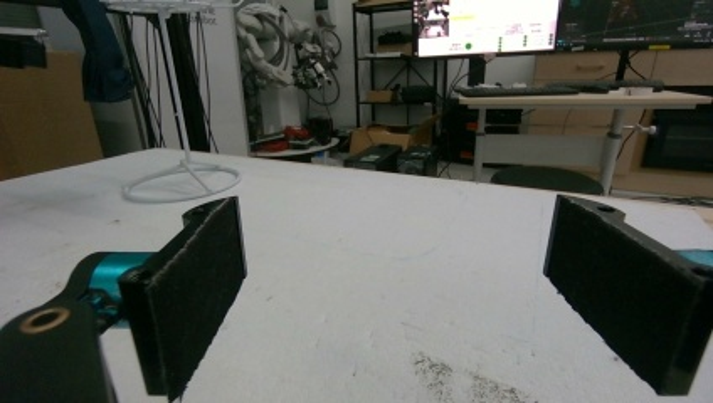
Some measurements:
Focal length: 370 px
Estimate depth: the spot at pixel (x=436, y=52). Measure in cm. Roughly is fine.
Roughly 165 cm.
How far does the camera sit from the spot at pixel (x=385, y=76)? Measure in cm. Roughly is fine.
It's 332 cm away.
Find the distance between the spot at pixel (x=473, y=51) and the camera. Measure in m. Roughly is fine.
Roughly 1.61 m.
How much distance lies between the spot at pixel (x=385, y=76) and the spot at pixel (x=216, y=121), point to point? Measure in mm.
They're about 1768 mm apart.
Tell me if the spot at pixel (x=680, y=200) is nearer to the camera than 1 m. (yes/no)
no
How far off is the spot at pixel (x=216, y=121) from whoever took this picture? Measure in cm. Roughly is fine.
Looks like 210 cm.
